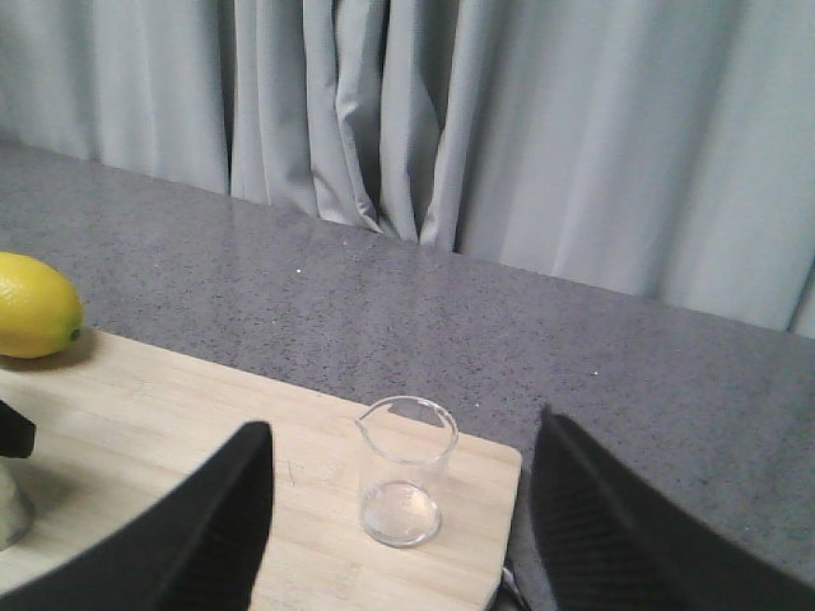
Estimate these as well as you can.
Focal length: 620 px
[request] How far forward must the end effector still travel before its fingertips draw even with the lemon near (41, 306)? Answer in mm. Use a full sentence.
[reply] Counting only the direction the gripper points, the lemon near (41, 306) is ahead of the jaw tips by 265 mm.
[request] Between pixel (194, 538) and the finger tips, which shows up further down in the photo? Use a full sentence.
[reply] In the photo, pixel (194, 538) appears further down.
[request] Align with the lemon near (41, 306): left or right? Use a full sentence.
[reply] With respect to the fingers, the lemon near (41, 306) is located on the left.
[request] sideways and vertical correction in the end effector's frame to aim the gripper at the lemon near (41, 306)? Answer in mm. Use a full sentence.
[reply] To line the gripper up with the lemon near (41, 306) in its own frame, it should move 225 mm left and 73 mm down.
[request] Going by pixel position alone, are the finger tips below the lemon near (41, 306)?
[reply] Yes.
